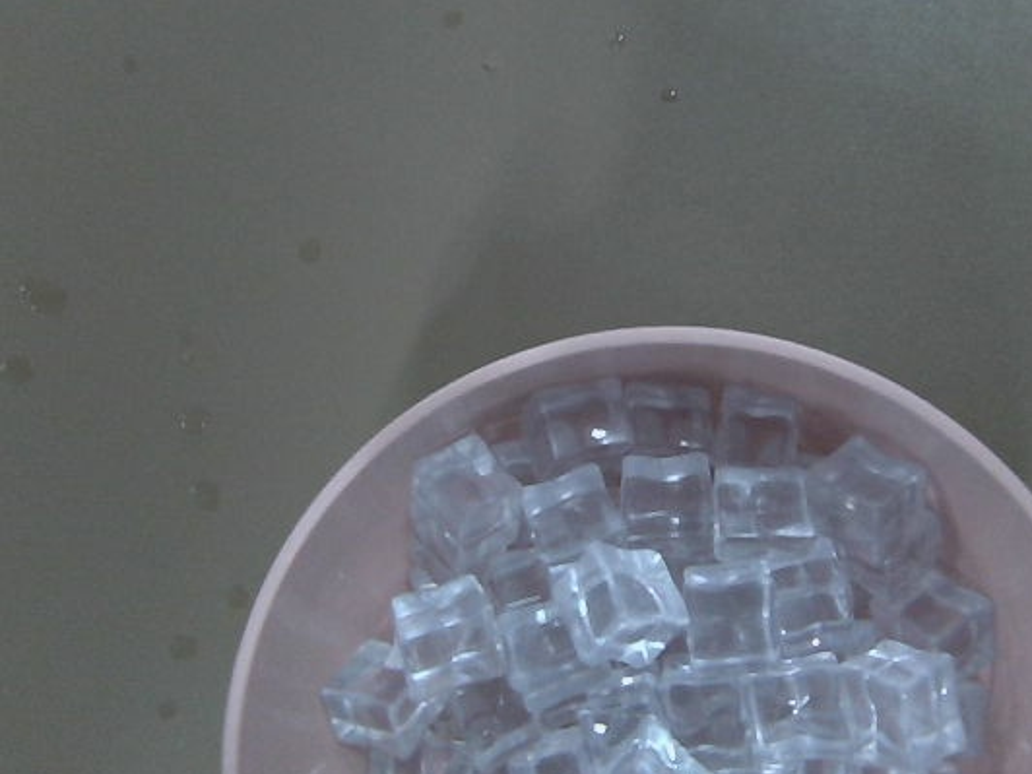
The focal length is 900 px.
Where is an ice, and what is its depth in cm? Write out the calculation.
Pixel: (617, 598)
Endpoints: (590, 543), (647, 662)
Span in pixels = √((647 − 590)² + (662 − 543)²) = 132 px
Real span ≈ 3.3 cm
Distance from the camera = focal length × real span ÷ span in pixels = 900 × 3.3 ÷ 132 = 22.5 cm
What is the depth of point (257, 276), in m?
0.300
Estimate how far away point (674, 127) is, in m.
0.293
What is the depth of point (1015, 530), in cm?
20.3
